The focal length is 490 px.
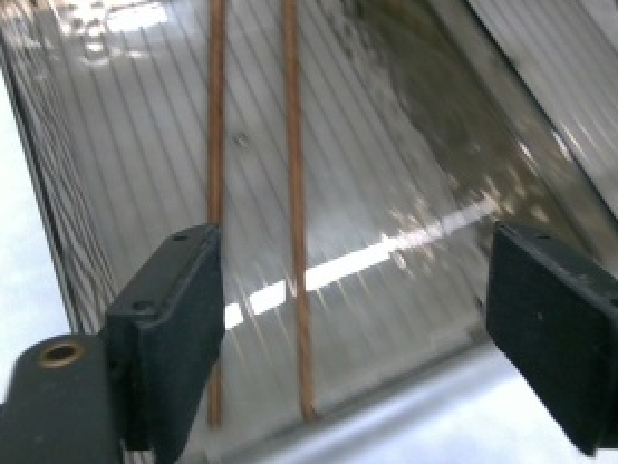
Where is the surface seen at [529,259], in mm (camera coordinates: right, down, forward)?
(40, 5, 86)

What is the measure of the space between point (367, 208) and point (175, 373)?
0.17 m

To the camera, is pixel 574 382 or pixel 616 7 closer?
pixel 574 382

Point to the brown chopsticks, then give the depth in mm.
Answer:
[293, 179], 234 mm

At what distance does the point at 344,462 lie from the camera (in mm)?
192

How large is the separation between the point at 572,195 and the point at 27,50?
0.25m

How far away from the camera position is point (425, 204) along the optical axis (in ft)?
0.78

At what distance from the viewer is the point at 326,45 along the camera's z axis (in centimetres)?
26.6

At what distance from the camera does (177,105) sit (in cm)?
24.1

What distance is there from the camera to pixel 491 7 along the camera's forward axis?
29.2cm

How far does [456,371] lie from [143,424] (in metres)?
0.17

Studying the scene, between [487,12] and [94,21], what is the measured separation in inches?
8.88

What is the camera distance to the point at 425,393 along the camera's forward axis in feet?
0.68

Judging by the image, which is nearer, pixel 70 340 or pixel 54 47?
pixel 70 340

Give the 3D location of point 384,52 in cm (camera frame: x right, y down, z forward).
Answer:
(4.2, -10.0, 26.7)

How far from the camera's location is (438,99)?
260 mm

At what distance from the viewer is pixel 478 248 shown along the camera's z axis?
23.3 centimetres

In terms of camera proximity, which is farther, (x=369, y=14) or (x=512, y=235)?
(x=369, y=14)
